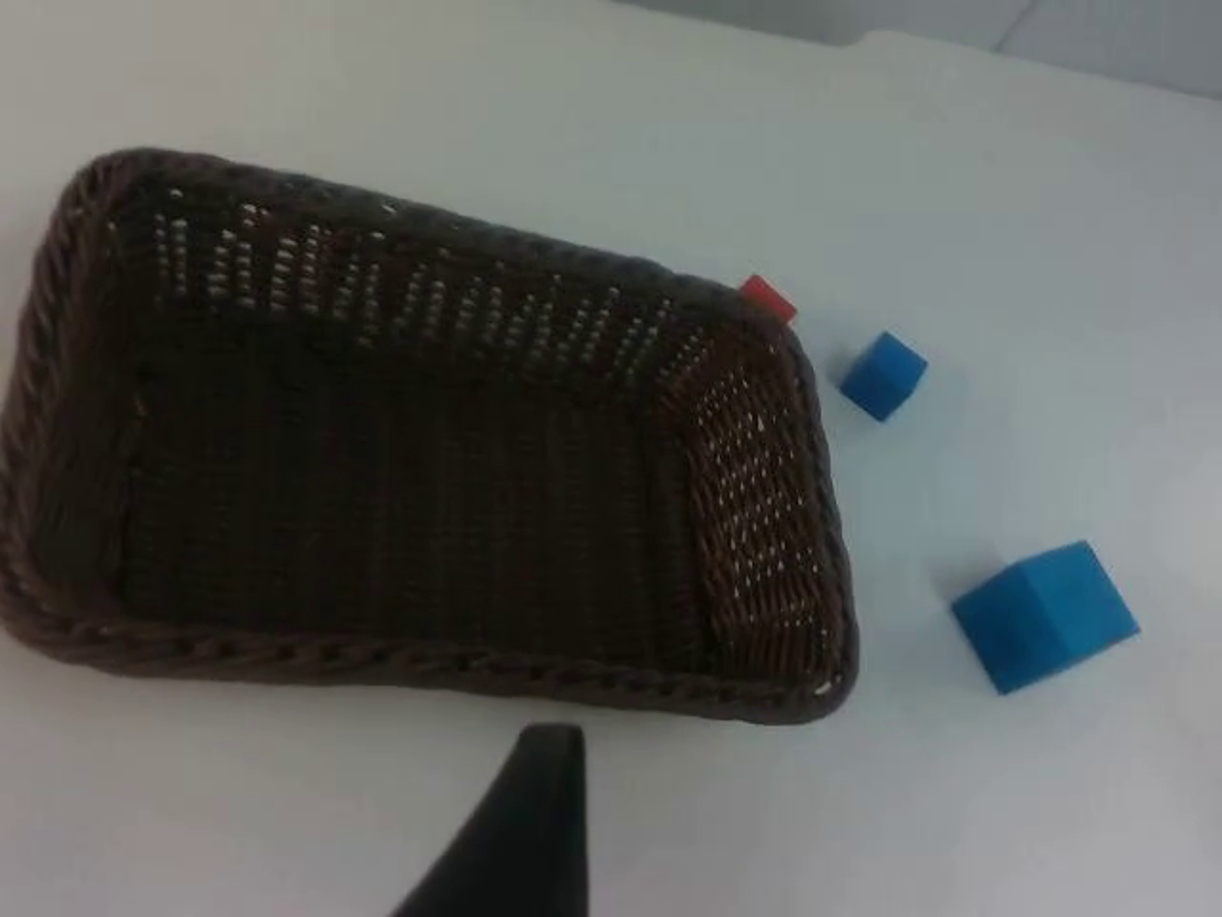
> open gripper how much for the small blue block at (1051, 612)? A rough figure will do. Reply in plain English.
To grasp the small blue block at (1051, 612), the gripper must open about 7 centimetres.
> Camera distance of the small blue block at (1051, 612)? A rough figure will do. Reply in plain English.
From the lens, the small blue block at (1051, 612) is about 52 centimetres away.
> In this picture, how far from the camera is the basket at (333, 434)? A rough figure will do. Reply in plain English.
The basket at (333, 434) has a depth from the camera of 46 centimetres.
